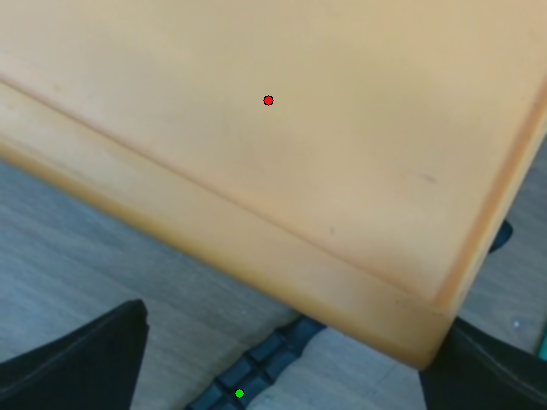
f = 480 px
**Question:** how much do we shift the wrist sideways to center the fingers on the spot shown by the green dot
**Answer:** Approximately 2.3 centimetres to the left.

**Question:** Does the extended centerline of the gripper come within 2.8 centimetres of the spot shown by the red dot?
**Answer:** No

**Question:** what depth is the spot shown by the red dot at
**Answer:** Maybe 10.8 centimetres.

